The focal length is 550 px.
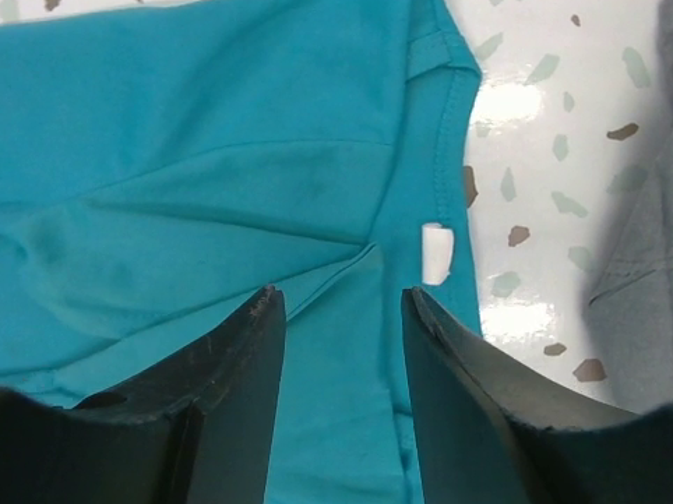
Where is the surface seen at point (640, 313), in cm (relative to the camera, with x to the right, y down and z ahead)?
(12.7, 2.6, 22.7)

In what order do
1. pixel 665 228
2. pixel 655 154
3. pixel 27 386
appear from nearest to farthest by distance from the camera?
pixel 665 228 < pixel 655 154 < pixel 27 386

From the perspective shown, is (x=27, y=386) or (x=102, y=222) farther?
(x=27, y=386)

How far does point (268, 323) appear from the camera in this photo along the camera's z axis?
12.2 cm

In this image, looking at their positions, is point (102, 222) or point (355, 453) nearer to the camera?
point (102, 222)

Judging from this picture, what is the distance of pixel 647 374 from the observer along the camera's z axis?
231 millimetres

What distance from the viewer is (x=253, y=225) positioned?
25.3 cm

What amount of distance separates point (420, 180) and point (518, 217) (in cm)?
4.8

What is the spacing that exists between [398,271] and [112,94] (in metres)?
0.153

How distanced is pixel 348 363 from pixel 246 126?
11.9 cm

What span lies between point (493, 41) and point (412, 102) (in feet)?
0.145

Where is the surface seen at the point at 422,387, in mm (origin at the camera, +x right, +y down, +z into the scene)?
(18, 28, 116)

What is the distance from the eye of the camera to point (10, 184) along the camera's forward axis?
25.5 centimetres

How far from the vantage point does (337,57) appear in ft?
0.788

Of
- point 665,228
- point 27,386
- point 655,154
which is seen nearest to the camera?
point 665,228

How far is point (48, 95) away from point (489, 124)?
20.0 centimetres

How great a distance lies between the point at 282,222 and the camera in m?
0.252

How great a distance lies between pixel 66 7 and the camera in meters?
0.242

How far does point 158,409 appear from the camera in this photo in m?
0.070

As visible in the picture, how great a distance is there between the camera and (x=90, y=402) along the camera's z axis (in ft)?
0.237

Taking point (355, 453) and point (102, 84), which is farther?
point (355, 453)

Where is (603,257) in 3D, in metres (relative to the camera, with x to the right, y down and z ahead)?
(0.124, 0.003, 0.251)

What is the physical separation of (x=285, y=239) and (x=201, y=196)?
4.4 centimetres
